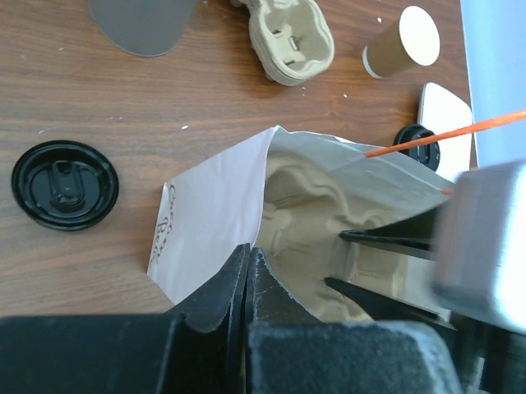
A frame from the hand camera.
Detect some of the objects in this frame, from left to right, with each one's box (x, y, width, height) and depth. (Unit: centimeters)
1. black plastic lid: [12, 140, 106, 91]; 31.7 cm
2. cardboard cup carrier: [231, 0, 104, 86]; 45.1 cm
3. brown paper cup: [362, 6, 78, 73]; 47.6 cm
4. black plastic lid: [394, 124, 47, 47]; 46.0 cm
5. white rectangular object: [418, 82, 55, 99]; 60.1 cm

